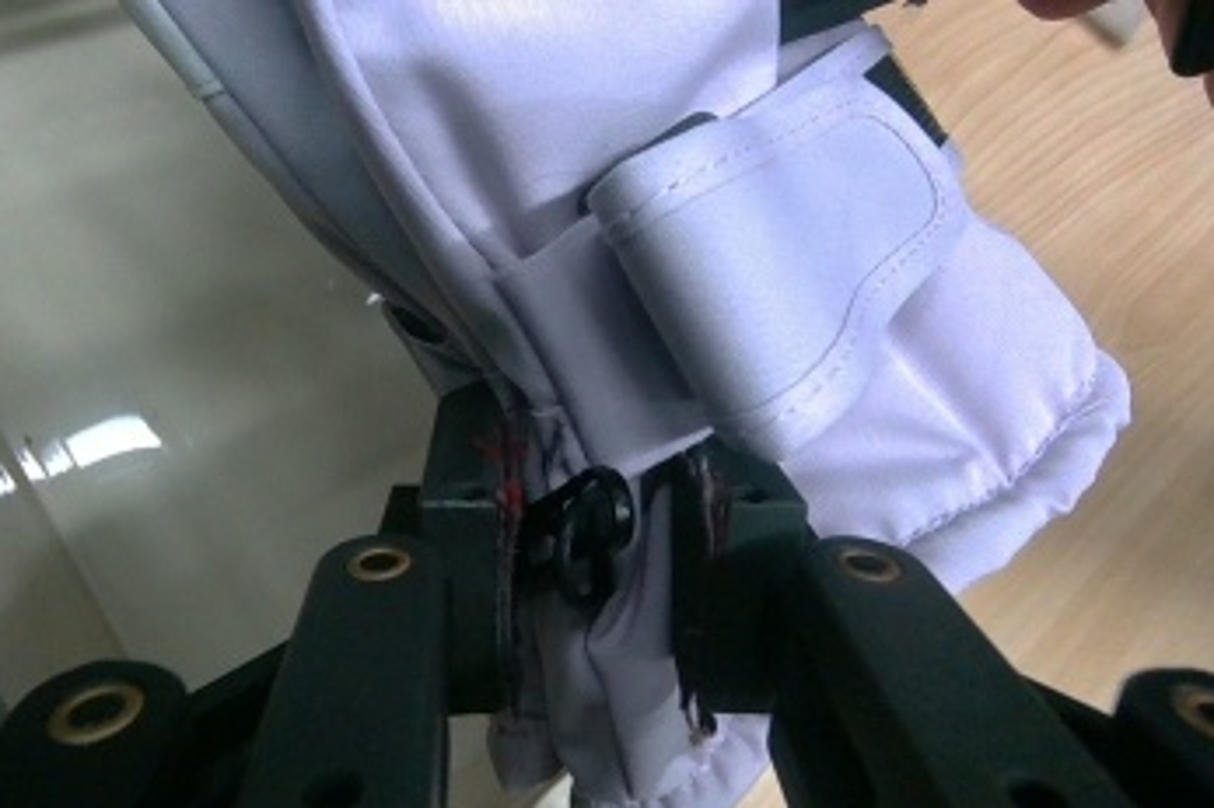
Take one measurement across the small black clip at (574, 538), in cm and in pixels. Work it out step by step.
Actual size ~ 1.5 cm
Edges: (560, 592), (592, 471)
Size in pixels = sqrt((592 - 560)**2 + (592 - 471)**2) = 125 px
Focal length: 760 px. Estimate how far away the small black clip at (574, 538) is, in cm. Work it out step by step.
Distance from the camera = focal length * actual size / size in pixels = 760 * 1.5 / 125 = 9.1 cm
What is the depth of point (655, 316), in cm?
8.0
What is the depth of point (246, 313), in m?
0.203
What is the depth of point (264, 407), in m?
0.196
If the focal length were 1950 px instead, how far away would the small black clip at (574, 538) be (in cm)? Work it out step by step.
Distance from the camera = focal length * actual size / size in pixels = 1950 * 1.5 / 125 = 23.4 cm
